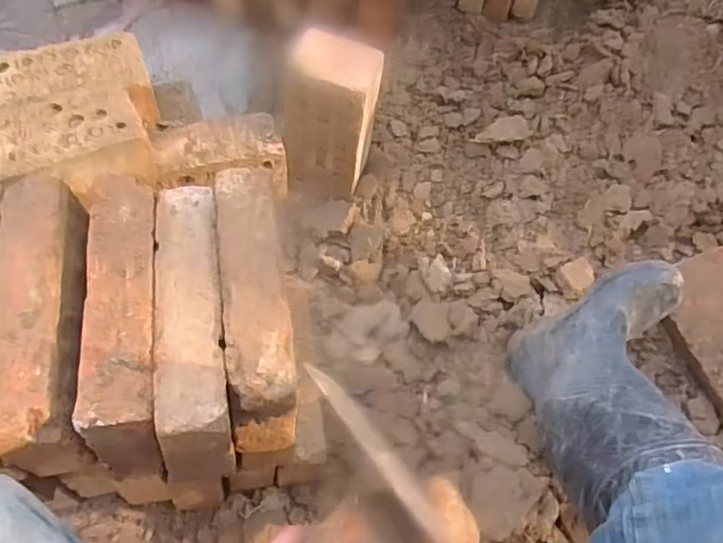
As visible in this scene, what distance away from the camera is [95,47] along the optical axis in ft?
2.98

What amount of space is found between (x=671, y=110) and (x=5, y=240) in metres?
1.03

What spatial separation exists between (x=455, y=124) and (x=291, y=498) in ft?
2.24

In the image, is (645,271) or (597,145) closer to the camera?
(645,271)

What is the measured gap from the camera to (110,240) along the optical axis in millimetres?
525

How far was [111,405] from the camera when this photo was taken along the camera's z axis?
45.3 cm

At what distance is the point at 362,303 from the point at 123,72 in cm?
46.9

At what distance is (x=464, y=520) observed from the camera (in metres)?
0.43

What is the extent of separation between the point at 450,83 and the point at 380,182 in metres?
0.29

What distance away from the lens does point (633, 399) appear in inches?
25.45

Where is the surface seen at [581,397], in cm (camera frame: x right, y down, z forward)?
(23.8, 13.6, 68.0)

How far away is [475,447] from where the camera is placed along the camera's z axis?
0.72 metres

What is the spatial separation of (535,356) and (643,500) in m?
0.32

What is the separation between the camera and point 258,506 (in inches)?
28.07

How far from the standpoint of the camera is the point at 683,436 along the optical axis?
0.57 metres

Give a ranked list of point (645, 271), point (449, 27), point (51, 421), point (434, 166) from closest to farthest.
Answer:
point (51, 421) → point (645, 271) → point (434, 166) → point (449, 27)

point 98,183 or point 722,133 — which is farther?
point 722,133

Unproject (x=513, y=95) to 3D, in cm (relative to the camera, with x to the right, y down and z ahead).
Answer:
(27.1, -31.5, 111.9)

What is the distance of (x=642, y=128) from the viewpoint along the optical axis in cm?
106.8

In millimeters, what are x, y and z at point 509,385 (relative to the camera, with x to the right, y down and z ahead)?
(194, 149, 819)

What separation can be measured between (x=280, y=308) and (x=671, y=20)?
116.6 centimetres

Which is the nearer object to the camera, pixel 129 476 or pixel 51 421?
pixel 51 421

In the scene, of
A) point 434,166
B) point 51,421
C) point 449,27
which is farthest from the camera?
point 449,27
